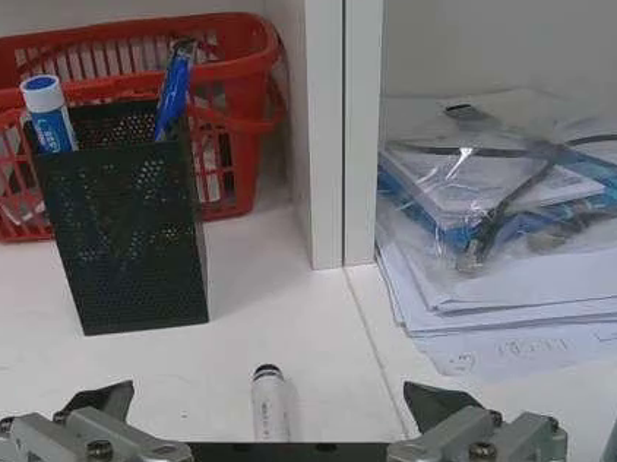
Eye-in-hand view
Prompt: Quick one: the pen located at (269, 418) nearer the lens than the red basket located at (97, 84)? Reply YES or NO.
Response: YES.

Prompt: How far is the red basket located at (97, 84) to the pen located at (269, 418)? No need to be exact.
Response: Approx. 22 centimeters.

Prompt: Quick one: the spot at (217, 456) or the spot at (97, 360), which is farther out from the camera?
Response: The spot at (97, 360).

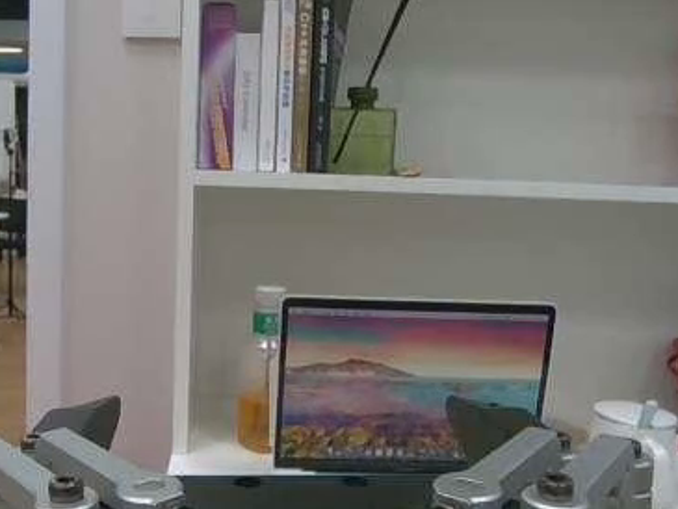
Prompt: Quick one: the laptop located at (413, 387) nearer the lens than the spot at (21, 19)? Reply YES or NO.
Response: YES.

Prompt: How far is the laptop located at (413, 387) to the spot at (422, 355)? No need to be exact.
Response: Approx. 4 centimeters.

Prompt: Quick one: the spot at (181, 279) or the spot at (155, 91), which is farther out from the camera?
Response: The spot at (155, 91).

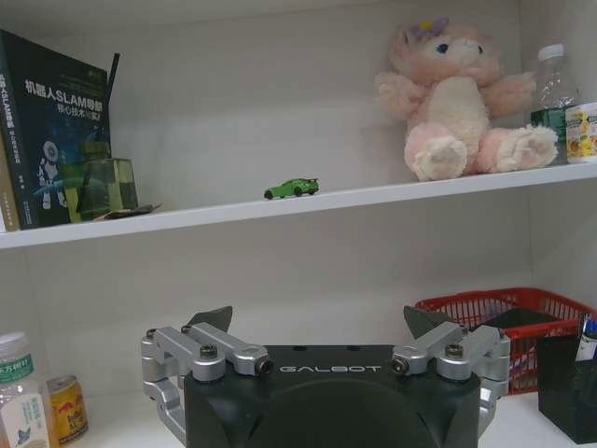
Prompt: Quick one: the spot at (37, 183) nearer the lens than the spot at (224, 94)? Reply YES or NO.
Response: YES.

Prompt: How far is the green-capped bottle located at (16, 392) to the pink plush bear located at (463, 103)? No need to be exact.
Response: Approx. 75 centimeters.

